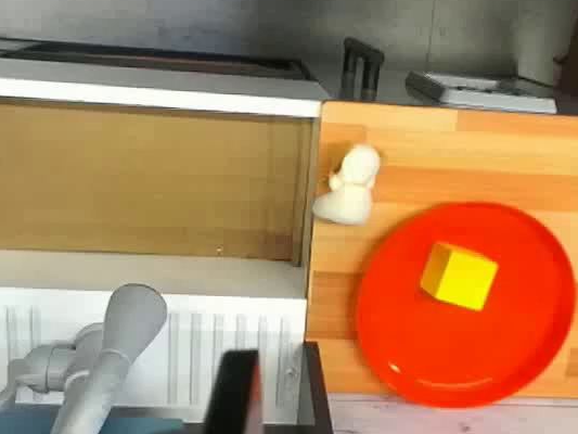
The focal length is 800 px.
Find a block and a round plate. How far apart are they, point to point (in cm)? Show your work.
Block: at (459, 278), depth ≈ 65.5 cm
Round plate: at (425, 346), depth ≈ 69.8 cm
Offset in the image plane ≈ 6.4 cm
Depth offset = 69.8 - 65.5 = 4.3 cm
Distance = sqrt(offset in the image plane^2 + depth offset^2) = sqrt(6.4^2 + 4.3^2) = 7.7 cm
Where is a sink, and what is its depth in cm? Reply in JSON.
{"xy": [117, 178], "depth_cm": 71.0}
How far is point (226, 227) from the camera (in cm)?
73.6
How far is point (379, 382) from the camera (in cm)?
71.3
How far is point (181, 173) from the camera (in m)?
0.713
